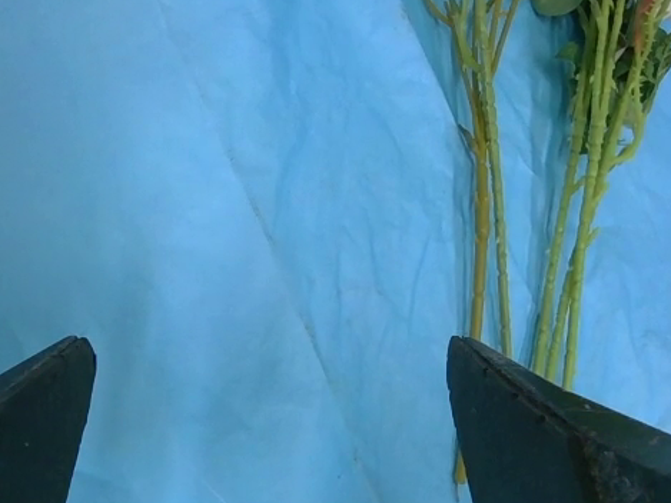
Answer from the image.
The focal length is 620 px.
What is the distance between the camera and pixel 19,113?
23.3 centimetres
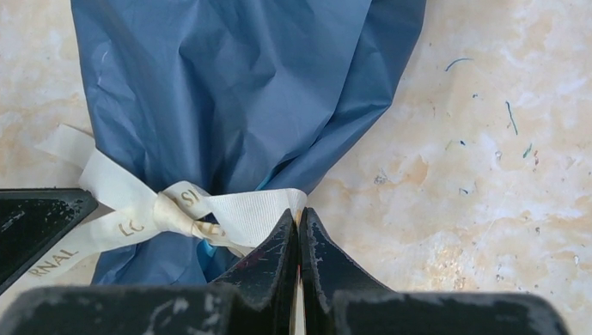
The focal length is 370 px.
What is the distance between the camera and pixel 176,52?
18.9 centimetres
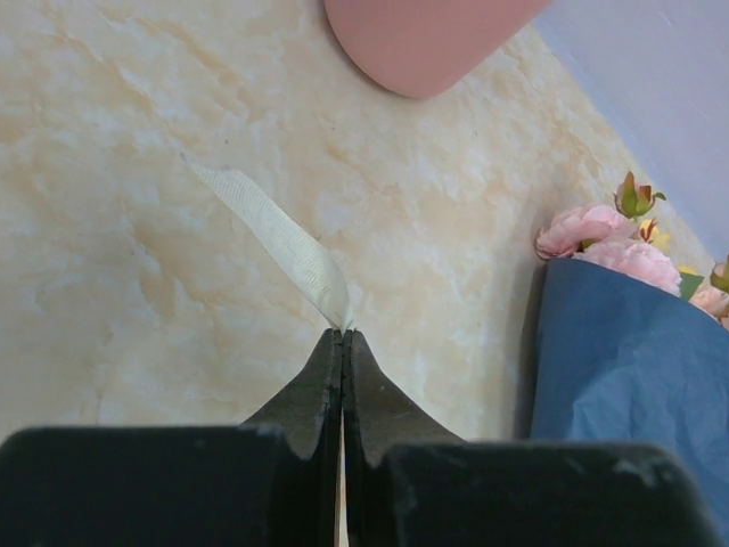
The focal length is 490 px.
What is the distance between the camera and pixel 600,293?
32.1 centimetres
